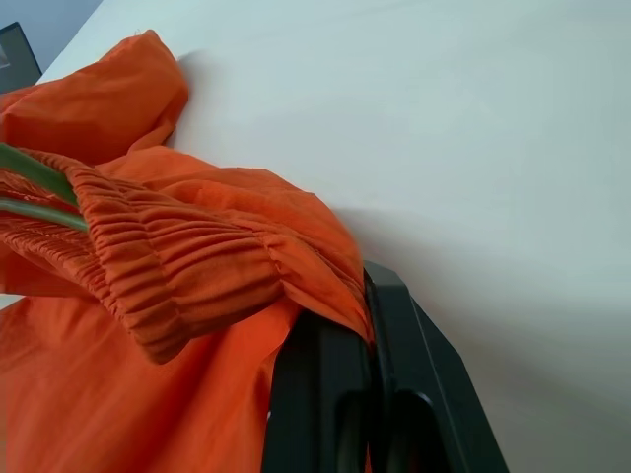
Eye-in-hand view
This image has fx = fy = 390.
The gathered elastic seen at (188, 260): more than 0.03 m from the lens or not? yes
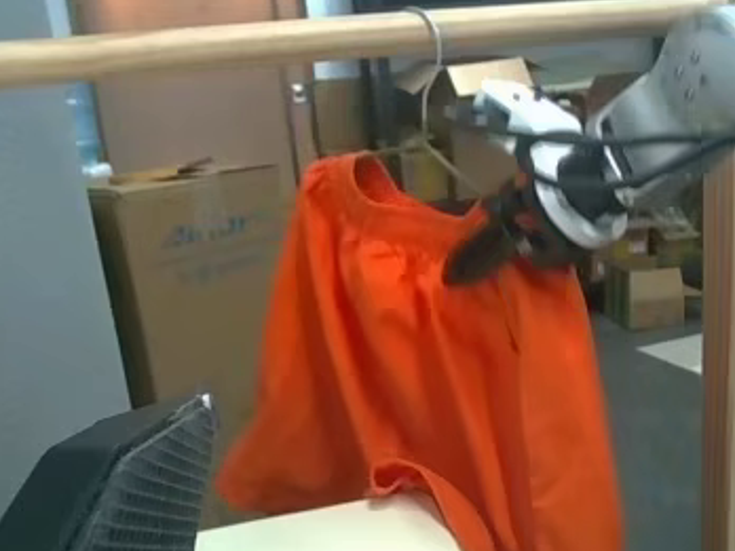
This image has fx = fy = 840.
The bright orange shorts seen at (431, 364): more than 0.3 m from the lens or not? yes
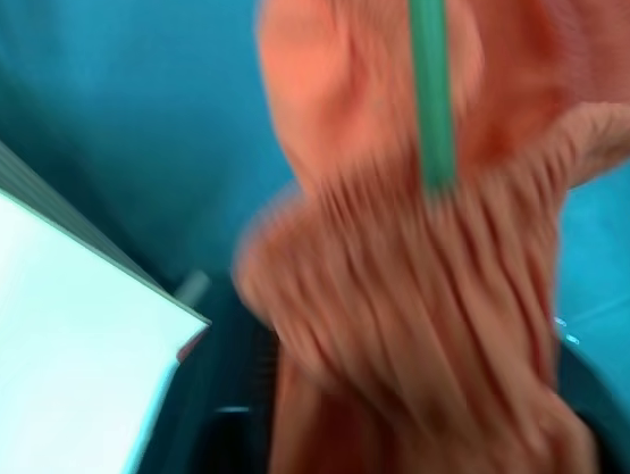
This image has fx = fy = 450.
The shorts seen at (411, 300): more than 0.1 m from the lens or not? no
